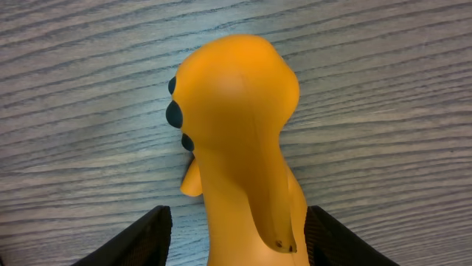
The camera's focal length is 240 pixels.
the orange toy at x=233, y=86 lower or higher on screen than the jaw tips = higher
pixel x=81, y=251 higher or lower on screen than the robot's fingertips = lower
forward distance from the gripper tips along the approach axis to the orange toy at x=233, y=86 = 31 mm
